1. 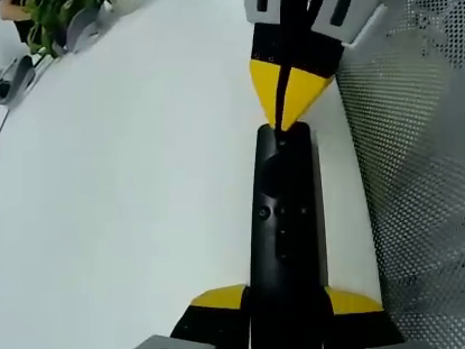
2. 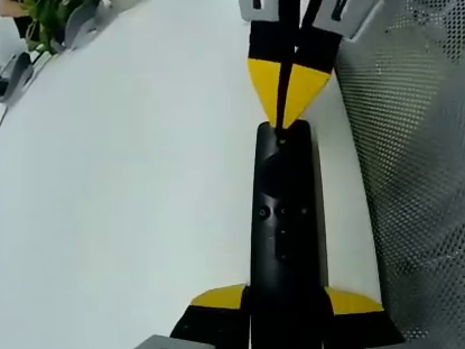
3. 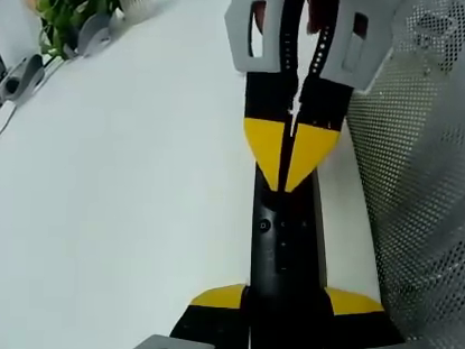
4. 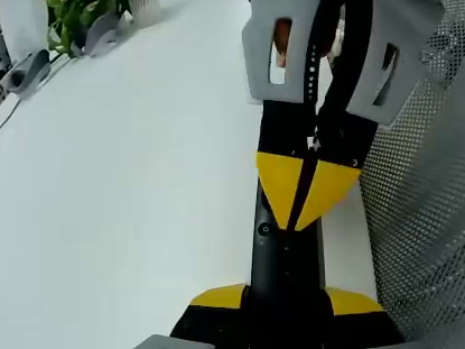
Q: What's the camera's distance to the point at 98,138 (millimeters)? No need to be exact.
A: Approximately 239 mm.
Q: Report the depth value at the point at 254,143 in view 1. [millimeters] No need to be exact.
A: I'd estimate 176 mm.
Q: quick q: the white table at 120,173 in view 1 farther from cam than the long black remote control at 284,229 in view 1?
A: Yes
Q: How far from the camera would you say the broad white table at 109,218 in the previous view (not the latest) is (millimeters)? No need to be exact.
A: 176 mm.
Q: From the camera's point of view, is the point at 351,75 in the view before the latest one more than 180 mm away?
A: No
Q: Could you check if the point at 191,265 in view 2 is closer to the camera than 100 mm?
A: No
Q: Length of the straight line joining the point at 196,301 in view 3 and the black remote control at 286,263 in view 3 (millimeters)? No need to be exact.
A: I get 53 mm.
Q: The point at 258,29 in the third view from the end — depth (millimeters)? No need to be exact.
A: Somewhere near 108 mm.
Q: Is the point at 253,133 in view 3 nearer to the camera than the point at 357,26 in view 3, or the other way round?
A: The point at 357,26 in view 3, I think.
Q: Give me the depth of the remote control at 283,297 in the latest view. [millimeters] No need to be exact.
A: The remote control at 283,297 in the latest view sits about 109 mm away.
